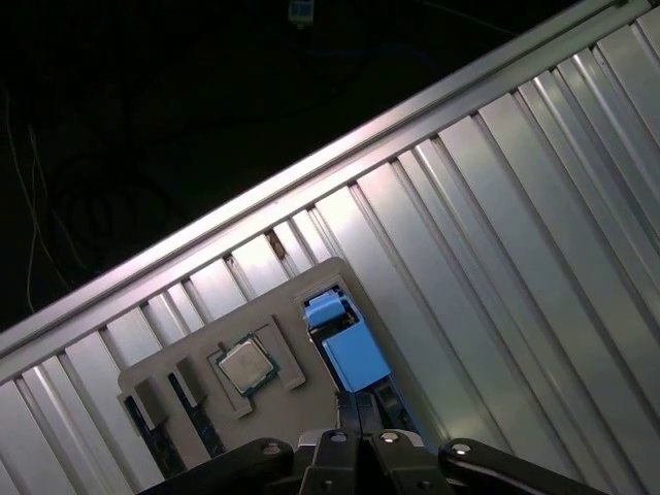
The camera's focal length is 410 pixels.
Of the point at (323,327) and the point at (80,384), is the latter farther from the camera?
yes
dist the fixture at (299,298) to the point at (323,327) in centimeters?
14.0
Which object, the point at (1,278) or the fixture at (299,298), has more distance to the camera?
point at (1,278)
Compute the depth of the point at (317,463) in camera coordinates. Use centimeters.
9.8
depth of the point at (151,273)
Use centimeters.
33.7
